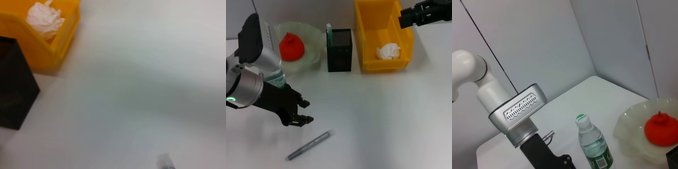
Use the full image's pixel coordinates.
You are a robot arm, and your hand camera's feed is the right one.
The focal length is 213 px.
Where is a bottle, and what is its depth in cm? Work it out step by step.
Location: (593, 145)
Opposite edges: (581, 147), (604, 138)
Size in the image = sqrt((604 - 581)**2 + (147 - 138)**2) = 25 px
True size ~ 5.9 cm
Depth = focal length * true size / size in the image = 213 * 5.9 / 25 = 50.3 cm
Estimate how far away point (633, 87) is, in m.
0.763
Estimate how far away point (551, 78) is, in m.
0.934
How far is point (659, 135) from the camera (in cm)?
52.6
